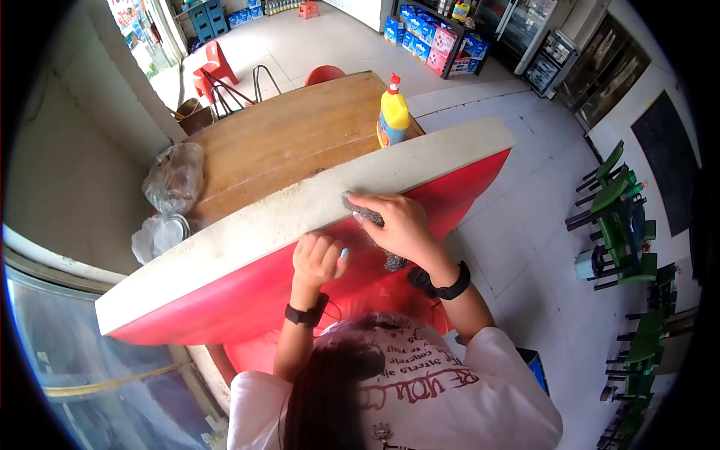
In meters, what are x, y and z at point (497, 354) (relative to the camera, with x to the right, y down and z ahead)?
(0.208, 0.184, 0.253)

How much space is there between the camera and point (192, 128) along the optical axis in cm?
138.3

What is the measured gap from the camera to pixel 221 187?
704 mm

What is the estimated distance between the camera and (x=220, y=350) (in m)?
0.799

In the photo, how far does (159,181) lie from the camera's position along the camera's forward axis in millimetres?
586

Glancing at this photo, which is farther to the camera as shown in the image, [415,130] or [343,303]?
[343,303]

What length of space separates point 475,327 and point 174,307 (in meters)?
0.548

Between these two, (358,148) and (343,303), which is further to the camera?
(343,303)

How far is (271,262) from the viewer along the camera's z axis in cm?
37.3

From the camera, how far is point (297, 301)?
14.77 inches

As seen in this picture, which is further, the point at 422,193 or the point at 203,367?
the point at 203,367

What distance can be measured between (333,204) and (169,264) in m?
0.331

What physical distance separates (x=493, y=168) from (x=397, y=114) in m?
0.290

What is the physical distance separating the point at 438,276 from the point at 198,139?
3.246ft

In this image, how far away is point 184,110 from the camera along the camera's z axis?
4.400 feet

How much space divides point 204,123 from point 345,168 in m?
1.769

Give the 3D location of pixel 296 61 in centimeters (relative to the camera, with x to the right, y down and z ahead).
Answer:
(-62.0, -175.9, 191.1)

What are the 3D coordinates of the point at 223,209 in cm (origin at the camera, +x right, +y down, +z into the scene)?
(-43.3, -6.0, 67.3)

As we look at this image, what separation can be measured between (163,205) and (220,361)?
70.5 centimetres

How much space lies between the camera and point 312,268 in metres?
0.333

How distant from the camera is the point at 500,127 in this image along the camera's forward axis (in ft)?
1.511
